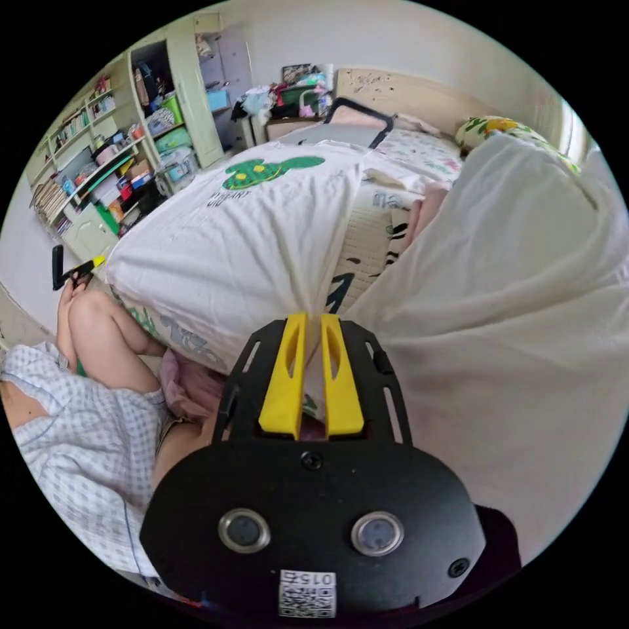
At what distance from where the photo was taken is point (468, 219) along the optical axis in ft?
0.393

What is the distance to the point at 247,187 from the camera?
0.355 meters

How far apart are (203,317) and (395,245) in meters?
0.290

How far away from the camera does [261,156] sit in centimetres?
49.6

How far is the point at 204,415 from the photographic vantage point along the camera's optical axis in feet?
1.368

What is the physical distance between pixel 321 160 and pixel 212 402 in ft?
2.473

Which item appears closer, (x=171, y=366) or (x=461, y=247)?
(x=461, y=247)

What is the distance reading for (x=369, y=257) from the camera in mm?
246

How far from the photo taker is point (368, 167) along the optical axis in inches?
16.14

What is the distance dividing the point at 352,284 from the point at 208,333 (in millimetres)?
203

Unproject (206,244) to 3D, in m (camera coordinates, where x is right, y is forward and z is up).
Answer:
(-0.181, 0.263, 0.122)

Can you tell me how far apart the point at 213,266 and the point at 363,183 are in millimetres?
378

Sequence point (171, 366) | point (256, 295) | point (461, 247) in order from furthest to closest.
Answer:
point (171, 366), point (256, 295), point (461, 247)

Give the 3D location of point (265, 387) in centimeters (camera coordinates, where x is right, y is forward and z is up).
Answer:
(-2.0, 7.1, -2.9)

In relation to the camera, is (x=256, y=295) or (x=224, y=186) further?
(x=224, y=186)

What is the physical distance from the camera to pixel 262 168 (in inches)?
16.45

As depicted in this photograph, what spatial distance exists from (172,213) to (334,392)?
1.851ft

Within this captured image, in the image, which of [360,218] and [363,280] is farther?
[360,218]

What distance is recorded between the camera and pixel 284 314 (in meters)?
0.201

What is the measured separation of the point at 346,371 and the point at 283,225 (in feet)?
0.845

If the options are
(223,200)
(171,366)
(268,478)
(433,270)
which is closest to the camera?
(268,478)

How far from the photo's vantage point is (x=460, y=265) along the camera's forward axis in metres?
0.117

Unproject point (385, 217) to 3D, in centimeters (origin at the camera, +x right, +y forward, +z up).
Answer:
(12.7, 29.0, 18.2)
